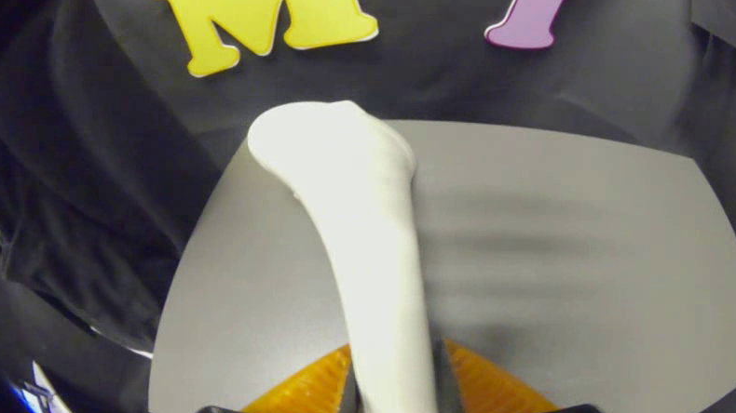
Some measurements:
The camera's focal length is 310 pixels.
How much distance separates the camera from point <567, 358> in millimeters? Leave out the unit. 140
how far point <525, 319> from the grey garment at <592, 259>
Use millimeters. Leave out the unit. 81
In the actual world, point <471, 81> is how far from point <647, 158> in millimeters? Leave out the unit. 365
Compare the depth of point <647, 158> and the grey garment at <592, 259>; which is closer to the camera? grey garment at <592, 259>
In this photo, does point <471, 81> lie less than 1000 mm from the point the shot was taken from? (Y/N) Y
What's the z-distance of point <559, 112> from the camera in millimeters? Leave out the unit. 549
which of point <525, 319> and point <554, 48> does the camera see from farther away point <554, 48>
